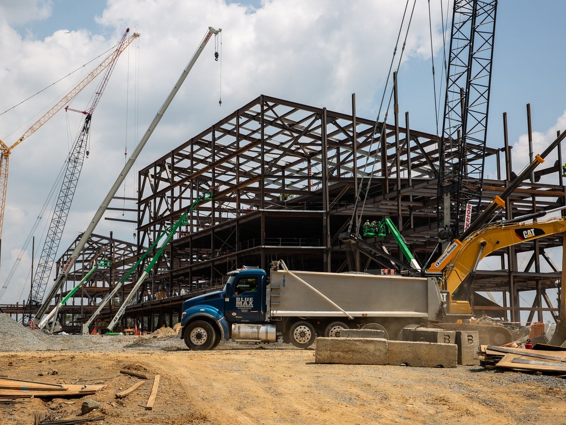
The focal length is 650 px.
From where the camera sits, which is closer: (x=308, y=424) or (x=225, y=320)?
(x=308, y=424)

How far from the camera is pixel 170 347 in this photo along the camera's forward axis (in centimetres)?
2503

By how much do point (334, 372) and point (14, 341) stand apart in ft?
63.9

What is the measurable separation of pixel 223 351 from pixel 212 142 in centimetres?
3212

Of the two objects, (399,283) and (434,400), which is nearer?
(434,400)

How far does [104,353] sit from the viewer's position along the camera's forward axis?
21475mm

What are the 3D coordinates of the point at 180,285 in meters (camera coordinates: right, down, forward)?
(-10.12, 7.16, 63.70)

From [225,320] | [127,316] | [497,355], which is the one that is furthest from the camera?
[127,316]

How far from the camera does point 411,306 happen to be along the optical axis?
2217 centimetres

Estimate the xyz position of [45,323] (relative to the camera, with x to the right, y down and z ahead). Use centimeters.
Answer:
(-1670, 781, 4563)

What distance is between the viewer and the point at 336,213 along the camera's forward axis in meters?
44.6

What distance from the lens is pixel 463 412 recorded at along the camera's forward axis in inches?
393

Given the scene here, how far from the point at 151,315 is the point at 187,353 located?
48134 millimetres

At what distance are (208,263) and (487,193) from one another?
22.9 m

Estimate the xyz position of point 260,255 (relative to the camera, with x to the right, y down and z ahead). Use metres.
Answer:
(-1.78, 3.39, 50.48)

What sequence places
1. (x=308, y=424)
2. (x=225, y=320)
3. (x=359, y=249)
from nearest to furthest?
1. (x=308, y=424)
2. (x=225, y=320)
3. (x=359, y=249)

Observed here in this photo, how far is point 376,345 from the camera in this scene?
15793 mm

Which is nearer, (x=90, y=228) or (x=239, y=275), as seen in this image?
(x=239, y=275)

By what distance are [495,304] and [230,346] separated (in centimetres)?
2706

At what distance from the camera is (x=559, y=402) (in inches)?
430

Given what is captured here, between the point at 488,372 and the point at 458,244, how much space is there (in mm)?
9685

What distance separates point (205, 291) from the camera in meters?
49.9

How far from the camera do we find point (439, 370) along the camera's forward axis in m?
14.9
